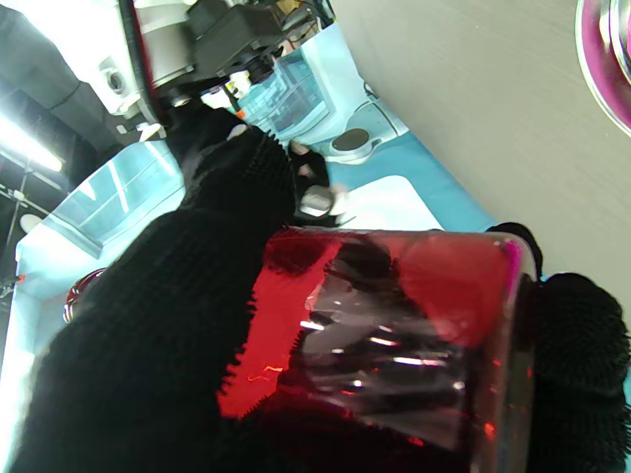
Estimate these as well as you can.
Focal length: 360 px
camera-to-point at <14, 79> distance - 352.7 cm
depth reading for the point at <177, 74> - 21.0 cm
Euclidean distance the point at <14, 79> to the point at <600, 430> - 473.9 cm
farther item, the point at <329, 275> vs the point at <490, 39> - the point at <490, 39>
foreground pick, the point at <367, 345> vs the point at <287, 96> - the point at <367, 345>
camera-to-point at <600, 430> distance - 7.6 cm
